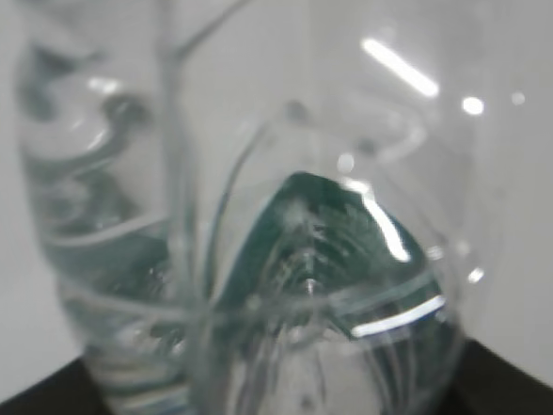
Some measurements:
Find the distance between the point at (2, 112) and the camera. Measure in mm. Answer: It's roughly 268 millimeters from the lens.
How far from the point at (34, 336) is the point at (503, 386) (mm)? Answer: Just about 271 millimeters.
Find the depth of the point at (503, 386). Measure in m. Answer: Roughly 0.070 meters.
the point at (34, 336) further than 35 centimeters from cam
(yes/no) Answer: No
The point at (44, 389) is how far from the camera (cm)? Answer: It's roughly 7.2 centimeters from the lens.
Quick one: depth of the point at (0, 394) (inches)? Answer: Close to 10.5 inches.
